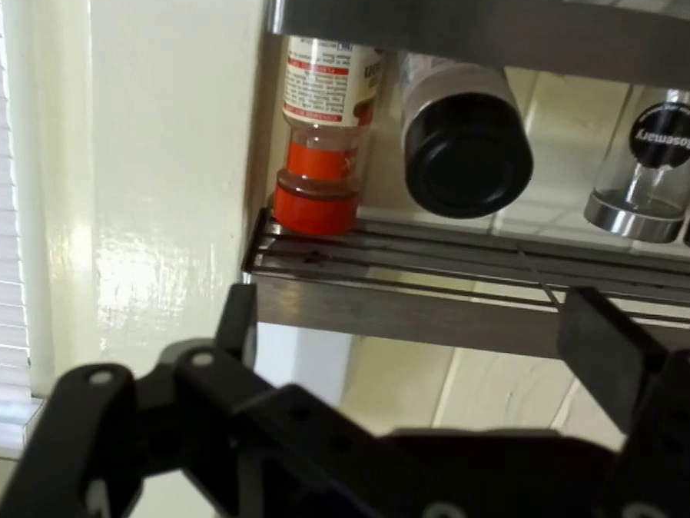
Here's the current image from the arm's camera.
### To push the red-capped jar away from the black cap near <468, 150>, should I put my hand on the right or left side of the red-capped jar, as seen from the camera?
Right

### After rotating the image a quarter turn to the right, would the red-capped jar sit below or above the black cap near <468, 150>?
Above

